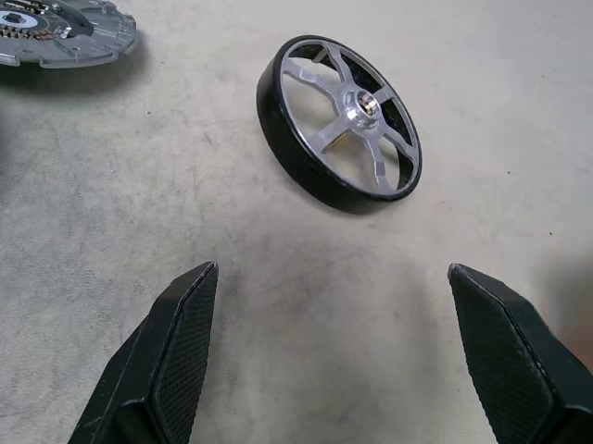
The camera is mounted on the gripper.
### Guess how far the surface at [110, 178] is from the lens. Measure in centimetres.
11.8 cm.

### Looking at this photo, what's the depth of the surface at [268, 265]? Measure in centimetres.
That's 12.7 cm.

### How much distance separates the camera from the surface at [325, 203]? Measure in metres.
Depth: 0.147 m.

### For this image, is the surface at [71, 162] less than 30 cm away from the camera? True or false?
true

